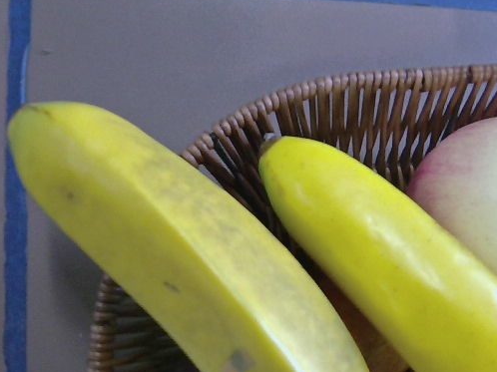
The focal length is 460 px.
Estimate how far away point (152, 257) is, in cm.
11.9
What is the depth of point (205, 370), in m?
0.12
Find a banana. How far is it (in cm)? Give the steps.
Location: (207, 270)
Opposite edges: (160, 323), (268, 232)
Size in pixels = sqrt((268 - 160)**2 + (323 - 232)**2) = 141 px
Real size ~ 3.8 cm
Depth = focal length * real size / size in pixels = 460 * 3.8 / 141 = 12.4 cm
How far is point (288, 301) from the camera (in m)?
0.12
